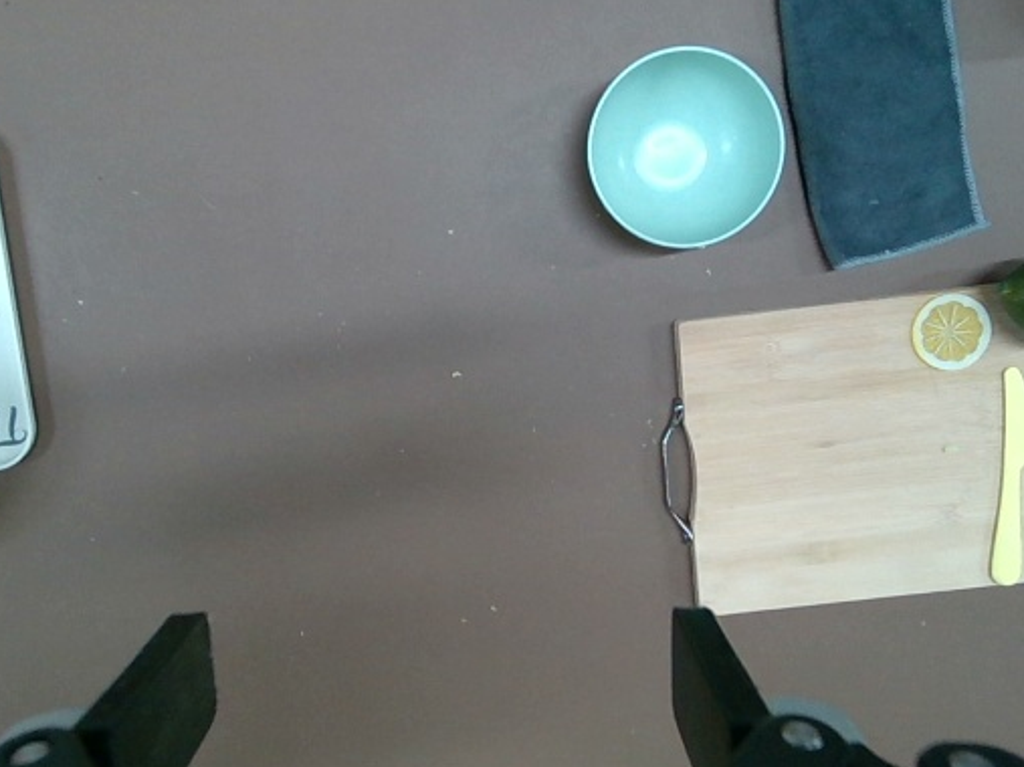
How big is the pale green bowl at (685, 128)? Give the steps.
Actual size ≈ 13.5 cm
Opposite edges: (686, 47), (686, 247)
Apparent size = 247 - 47 = 200 px
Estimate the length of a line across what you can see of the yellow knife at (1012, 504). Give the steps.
Actual size ≈ 16.9 cm
Opposite edges: (1007, 584), (1021, 373)
Apparent size = √((1021 - 1007)² + (584 - 373)²) = 211 px
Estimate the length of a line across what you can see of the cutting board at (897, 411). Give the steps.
Actual size ≈ 23.6 cm
Opposite edges: (885, 298), (917, 591)
Apparent size = √((917 - 885)² + (591 - 298)²) = 295 px
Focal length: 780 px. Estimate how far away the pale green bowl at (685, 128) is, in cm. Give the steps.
Depth = focal length × actual size / apparent size = 780 × 13.5 / 200 = 52.6 cm
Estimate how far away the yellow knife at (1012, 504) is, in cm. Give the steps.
Depth = focal length × actual size / apparent size = 780 × 16.9 / 211 = 62.5 cm
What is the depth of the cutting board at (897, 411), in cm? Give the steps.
Depth = focal length × actual size / apparent size = 780 × 23.6 / 295 = 62.4 cm
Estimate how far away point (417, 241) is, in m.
0.584
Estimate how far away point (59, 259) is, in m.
0.586
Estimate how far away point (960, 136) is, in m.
0.571
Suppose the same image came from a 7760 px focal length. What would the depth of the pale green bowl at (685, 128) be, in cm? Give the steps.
Depth = focal length × actual size / apparent size = 7760 × 13.5 / 200 = 523.8 cm
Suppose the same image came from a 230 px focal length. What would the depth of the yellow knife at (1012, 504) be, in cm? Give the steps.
Depth = focal length × actual size / apparent size = 230 × 16.9 / 211 = 18.4 cm
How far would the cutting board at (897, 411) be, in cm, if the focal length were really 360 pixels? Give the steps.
Depth = focal length × actual size / apparent size = 360 × 23.6 / 295 = 28.8 cm
